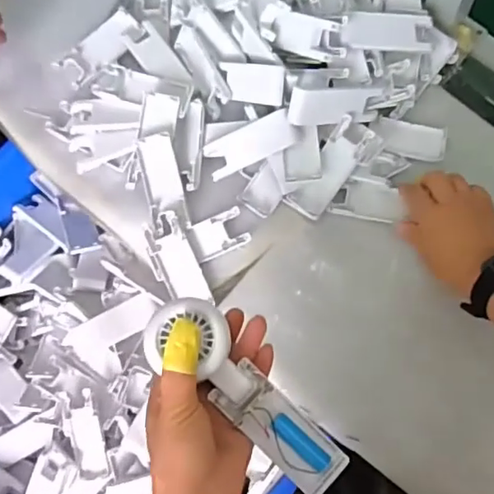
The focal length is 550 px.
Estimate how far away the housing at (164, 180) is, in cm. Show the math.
Opposite edges: (160, 134), (182, 227)
Actual size ≈ 10.1 cm
Apparent size = √((182 - 160)² + (227 - 134)²) = 96 px
Distance from the camera = focal length × actual size / apparent size = 550 × 10.1 / 96 = 57.9 cm
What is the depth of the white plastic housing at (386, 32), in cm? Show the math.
Opposite edges: (340, 29), (431, 34)
Actual size ≈ 9.5 cm
Apparent size = √((431 - 340)² + (34 - 29)²) = 91 px
Distance from the camera = focal length × actual size / apparent size = 550 × 9.5 / 91 = 57.4 cm
